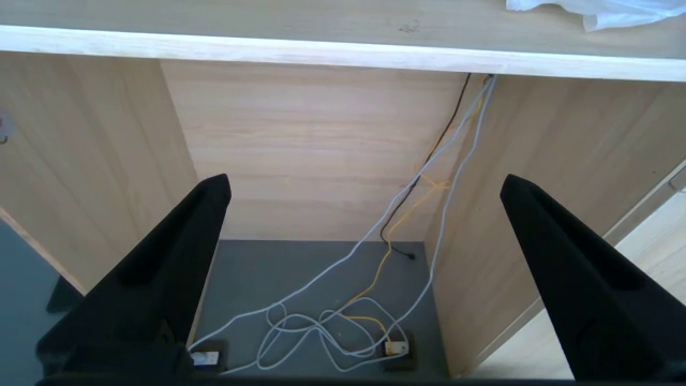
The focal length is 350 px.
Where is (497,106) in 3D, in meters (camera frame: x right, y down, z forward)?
(0.333, -0.199, 0.796)

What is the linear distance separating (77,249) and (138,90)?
1.082 ft

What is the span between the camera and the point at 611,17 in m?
0.270

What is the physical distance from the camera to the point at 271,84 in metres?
0.830

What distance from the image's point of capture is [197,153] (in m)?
0.975

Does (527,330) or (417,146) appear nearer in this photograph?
(527,330)

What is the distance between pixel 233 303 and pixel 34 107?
2.571ft

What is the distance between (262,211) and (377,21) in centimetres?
93.8

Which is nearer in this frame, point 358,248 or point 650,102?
point 650,102

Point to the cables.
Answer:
(321, 321)

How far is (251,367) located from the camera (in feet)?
3.353

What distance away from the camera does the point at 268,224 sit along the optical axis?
47.44 inches

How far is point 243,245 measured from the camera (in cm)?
124.2

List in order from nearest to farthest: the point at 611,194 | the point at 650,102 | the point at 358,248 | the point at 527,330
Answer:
the point at 650,102
the point at 611,194
the point at 527,330
the point at 358,248

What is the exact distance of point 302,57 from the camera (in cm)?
25.4

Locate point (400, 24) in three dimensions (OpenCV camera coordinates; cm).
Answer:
(4.3, -13.6, 28.5)

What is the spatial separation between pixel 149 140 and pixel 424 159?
676 mm

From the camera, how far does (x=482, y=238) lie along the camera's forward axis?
33.90 inches
